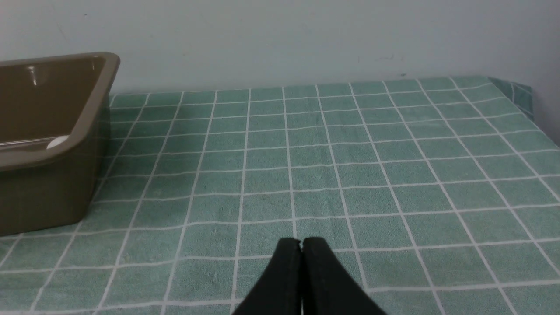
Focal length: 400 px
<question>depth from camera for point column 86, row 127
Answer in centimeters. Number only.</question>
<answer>32.1</answer>
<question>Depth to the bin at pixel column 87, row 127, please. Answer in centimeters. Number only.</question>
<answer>32.2</answer>
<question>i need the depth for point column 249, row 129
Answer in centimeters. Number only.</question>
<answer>47.7</answer>
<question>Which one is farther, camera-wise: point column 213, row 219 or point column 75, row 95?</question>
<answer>point column 75, row 95</answer>
